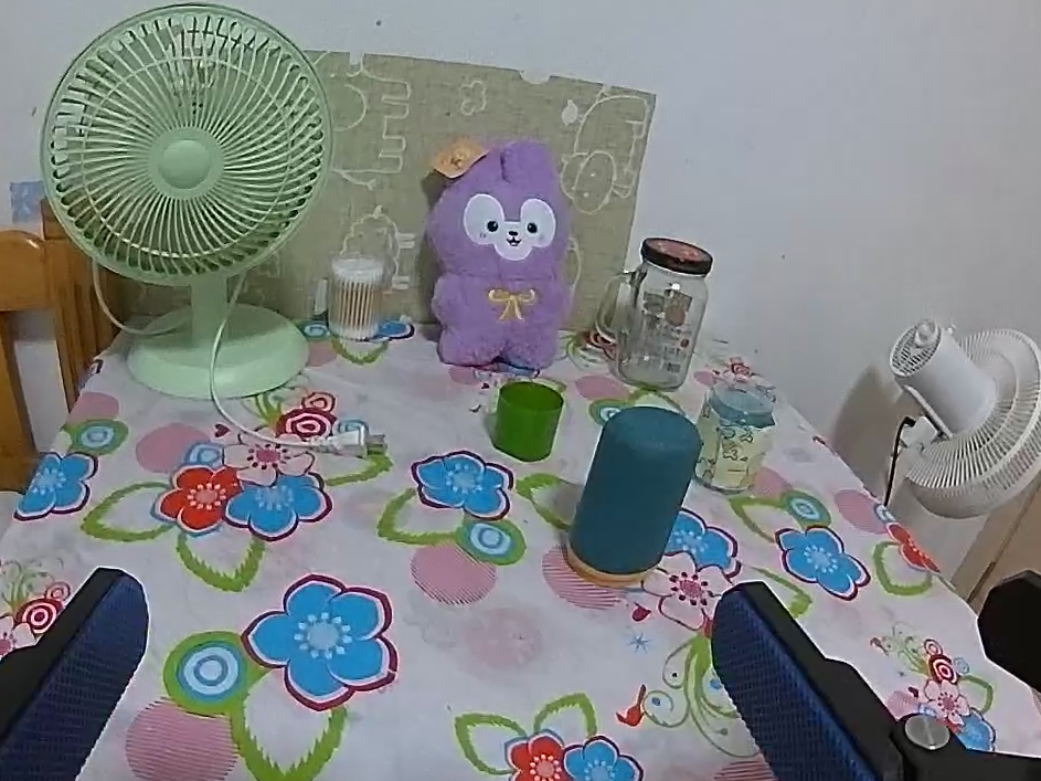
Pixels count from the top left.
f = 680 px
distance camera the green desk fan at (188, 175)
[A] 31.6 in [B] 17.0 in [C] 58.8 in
B
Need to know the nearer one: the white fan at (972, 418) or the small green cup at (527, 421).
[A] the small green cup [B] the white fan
A
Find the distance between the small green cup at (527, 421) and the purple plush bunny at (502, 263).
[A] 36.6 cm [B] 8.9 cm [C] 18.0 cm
C
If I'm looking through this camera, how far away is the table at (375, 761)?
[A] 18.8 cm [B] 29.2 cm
B
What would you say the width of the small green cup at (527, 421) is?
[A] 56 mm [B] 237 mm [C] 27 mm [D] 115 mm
A
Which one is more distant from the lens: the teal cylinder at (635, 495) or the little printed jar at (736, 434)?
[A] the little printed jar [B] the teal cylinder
A
